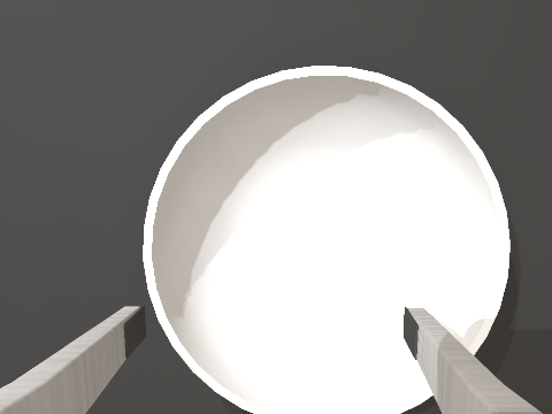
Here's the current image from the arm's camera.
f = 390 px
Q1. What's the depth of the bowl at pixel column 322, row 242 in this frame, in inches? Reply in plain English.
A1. From where the picture was taken, the bowl at pixel column 322, row 242 is about 6.5 inches away.

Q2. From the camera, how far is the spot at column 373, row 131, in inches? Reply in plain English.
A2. The spot at column 373, row 131 lies at roughly 5.9 inches from the camera.

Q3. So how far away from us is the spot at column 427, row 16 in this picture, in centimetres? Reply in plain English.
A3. The range from the camera to the spot at column 427, row 16 is 16.0 centimetres.

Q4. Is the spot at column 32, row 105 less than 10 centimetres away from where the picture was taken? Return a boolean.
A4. false

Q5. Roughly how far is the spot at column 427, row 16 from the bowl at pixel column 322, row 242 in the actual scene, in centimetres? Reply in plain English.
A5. The Euclidean distance from the spot at column 427, row 16 to the bowl at pixel column 322, row 242 measures 10.4 centimetres.

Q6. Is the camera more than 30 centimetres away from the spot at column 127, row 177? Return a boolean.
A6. false

